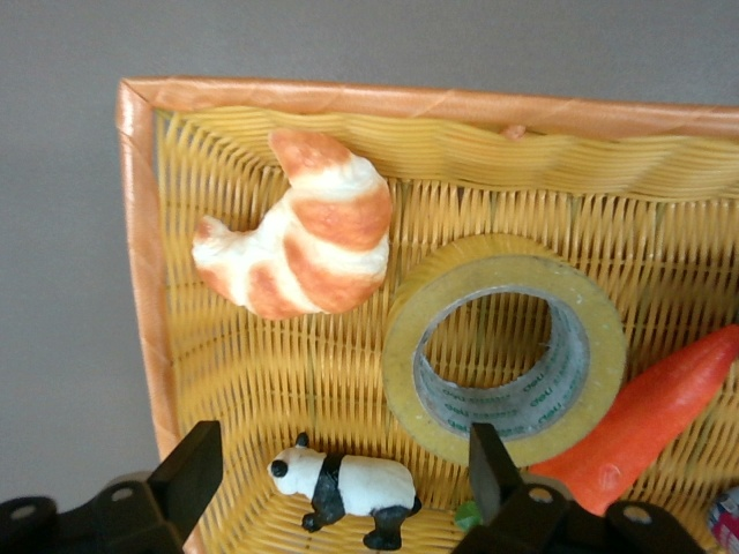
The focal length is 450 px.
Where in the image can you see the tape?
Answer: 398,359
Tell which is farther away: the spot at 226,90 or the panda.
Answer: The panda is deeper.
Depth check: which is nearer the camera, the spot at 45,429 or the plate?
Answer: I can't answer that: there isn't a plate in the photo.
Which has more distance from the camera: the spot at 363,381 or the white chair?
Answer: There isn't a white chair in this view.
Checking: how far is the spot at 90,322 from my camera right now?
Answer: Maybe 28.6 centimetres.
